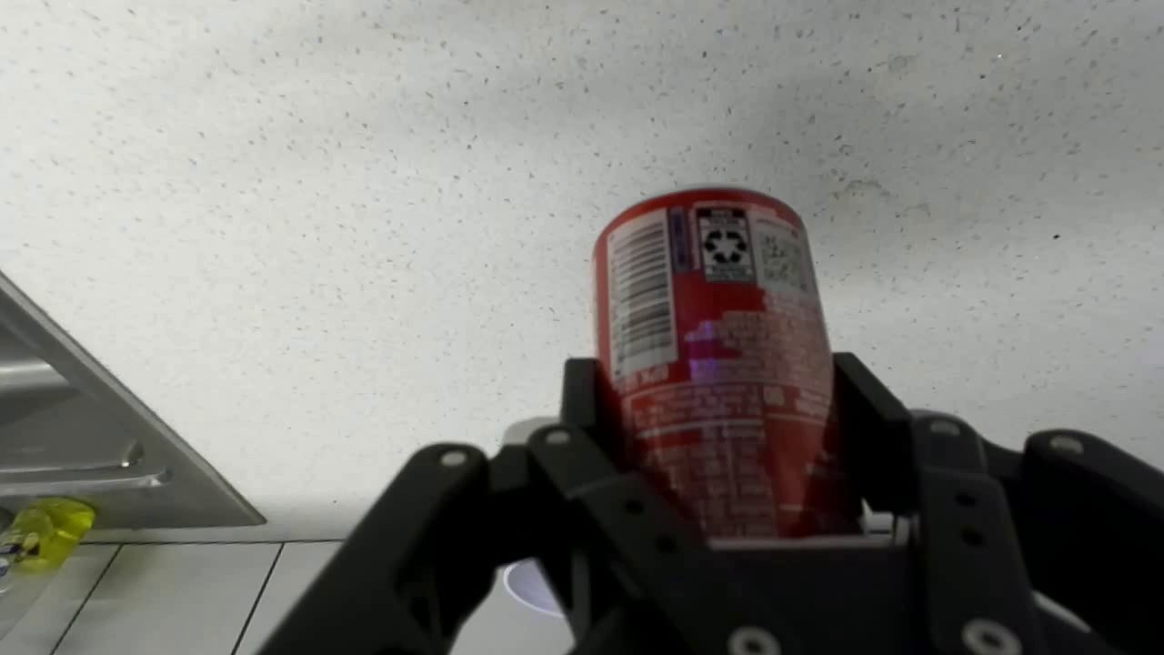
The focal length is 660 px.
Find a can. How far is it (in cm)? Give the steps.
Location: (713, 337)
Edges: (606, 391), (829, 349)
Span in pixels = √((829 − 606)² + (391 − 349)²) = 227 px
Real span ≈ 5.0 cm
Depth = focal length × real span ÷ span in pixels = 660 × 5.0 ÷ 227 = 14.5 cm
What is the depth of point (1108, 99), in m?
0.282
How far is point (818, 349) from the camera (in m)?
0.144
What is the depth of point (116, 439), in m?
0.635
